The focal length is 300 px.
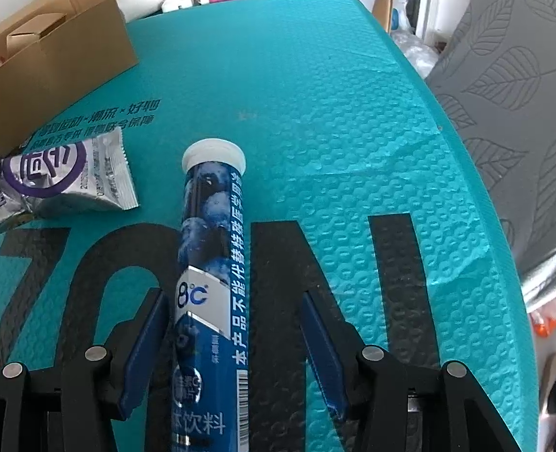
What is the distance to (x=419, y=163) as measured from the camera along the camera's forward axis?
166mm

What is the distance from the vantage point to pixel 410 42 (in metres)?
1.387

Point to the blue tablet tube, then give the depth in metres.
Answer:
[213,303], 0.102 metres

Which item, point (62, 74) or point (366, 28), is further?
point (366, 28)

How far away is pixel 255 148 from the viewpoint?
18.0cm

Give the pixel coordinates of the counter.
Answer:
(337, 104)

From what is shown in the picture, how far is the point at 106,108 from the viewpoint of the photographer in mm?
217

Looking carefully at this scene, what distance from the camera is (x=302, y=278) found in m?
0.136

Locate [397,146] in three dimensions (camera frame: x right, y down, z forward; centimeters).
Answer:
(7.8, -5.0, 17.6)

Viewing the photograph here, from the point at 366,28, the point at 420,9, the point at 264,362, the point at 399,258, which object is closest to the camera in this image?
the point at 264,362

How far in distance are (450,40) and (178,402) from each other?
0.562 meters

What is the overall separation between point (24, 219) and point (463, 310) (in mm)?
241

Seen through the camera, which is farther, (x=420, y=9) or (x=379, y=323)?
(x=420, y=9)

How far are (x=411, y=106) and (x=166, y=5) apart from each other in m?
0.384

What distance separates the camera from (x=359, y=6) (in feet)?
0.975

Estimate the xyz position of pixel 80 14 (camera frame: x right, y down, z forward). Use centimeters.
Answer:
(-16.9, -19.2, 17.1)

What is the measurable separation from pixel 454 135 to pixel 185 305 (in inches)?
7.79

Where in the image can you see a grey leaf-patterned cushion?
[531,90]

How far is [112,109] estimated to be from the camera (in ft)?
0.704

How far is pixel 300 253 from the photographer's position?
14.2cm
